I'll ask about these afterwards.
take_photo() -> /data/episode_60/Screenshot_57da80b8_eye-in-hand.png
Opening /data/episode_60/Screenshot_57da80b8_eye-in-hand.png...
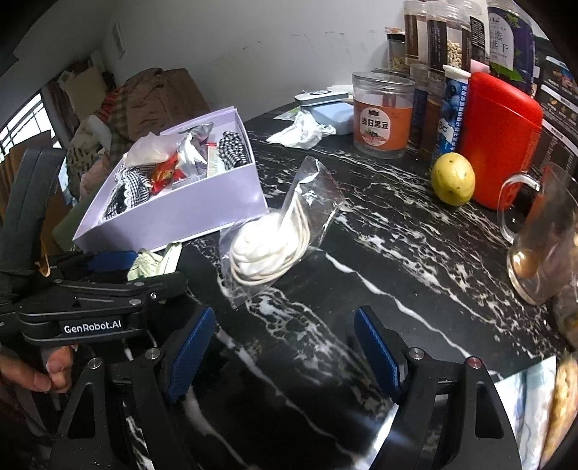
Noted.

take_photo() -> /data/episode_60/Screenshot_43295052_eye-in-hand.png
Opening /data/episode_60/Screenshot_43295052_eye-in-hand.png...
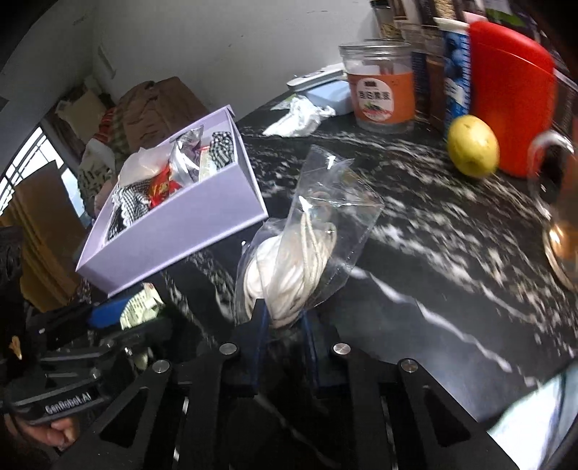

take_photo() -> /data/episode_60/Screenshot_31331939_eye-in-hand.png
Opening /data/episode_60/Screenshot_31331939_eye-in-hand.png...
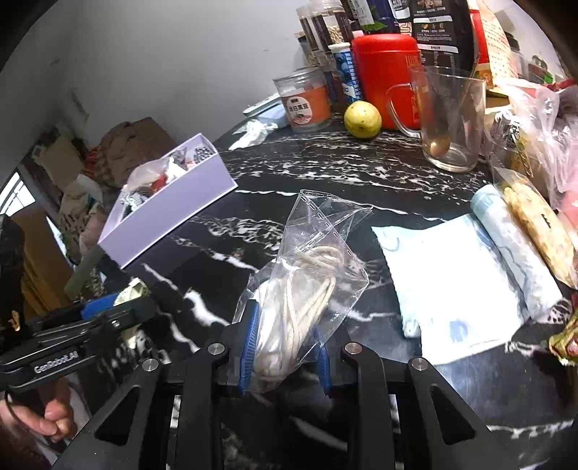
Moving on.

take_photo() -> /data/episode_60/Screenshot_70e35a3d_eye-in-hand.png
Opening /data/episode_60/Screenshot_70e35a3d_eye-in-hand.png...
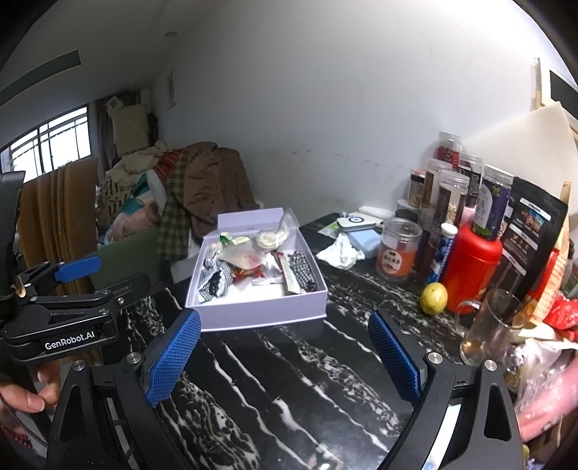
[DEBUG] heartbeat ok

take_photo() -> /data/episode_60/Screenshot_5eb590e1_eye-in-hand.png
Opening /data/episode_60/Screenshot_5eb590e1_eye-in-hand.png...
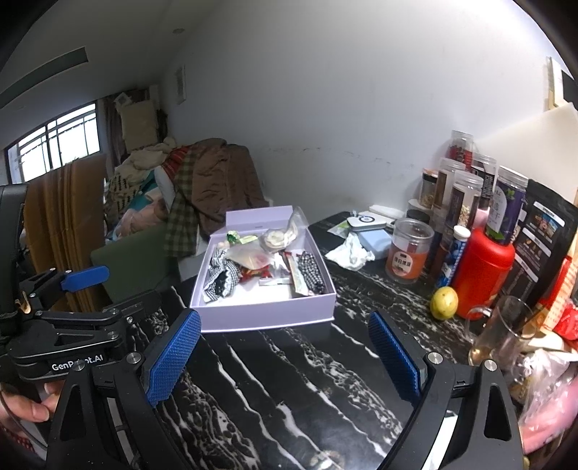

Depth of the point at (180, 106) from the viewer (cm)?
The depth is 167.6 centimeters.

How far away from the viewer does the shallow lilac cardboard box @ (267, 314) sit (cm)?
Around 31.8 centimeters.

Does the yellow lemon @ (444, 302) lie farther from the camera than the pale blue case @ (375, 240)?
Nope

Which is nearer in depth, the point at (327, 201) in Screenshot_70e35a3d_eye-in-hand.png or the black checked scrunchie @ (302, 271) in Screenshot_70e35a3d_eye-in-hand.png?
The black checked scrunchie @ (302, 271) in Screenshot_70e35a3d_eye-in-hand.png is closer to the camera.

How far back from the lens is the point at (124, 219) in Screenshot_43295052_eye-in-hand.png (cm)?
22.7 centimeters from the camera.

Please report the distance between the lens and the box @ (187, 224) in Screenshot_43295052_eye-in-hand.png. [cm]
I'd say 17.5 centimeters.

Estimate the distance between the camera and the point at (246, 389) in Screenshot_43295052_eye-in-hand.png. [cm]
Looks like 6.4 centimeters.

